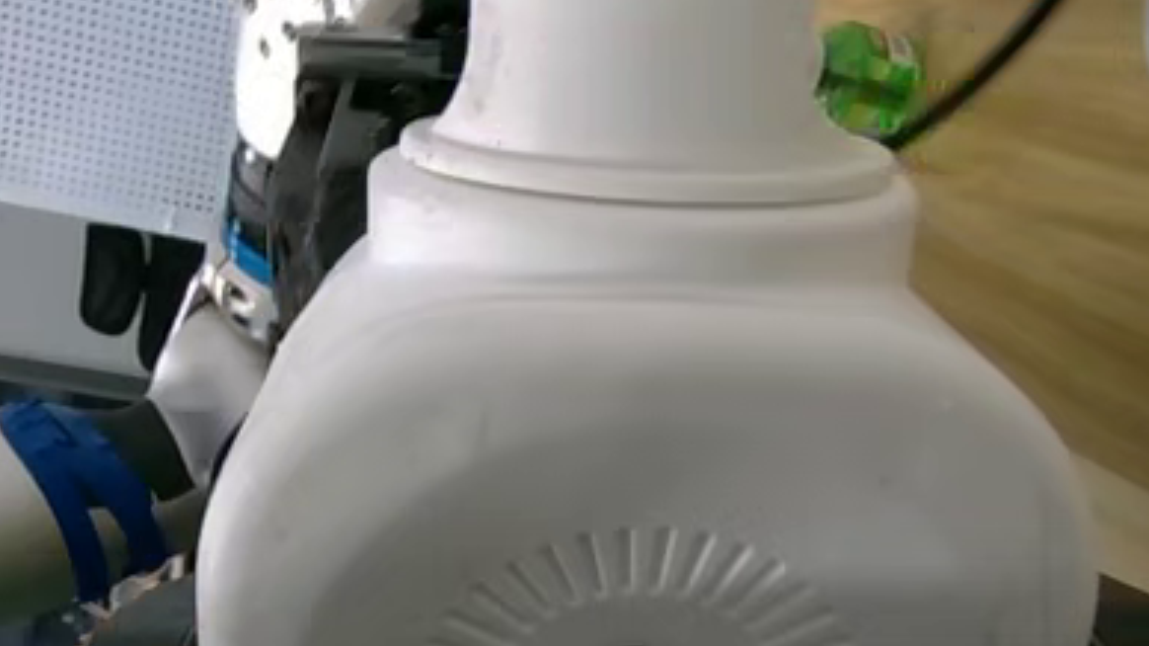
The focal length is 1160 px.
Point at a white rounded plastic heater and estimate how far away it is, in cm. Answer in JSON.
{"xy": [650, 576], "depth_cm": 7.1}
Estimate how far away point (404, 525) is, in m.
0.068
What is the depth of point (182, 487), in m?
0.336
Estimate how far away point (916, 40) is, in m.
0.424
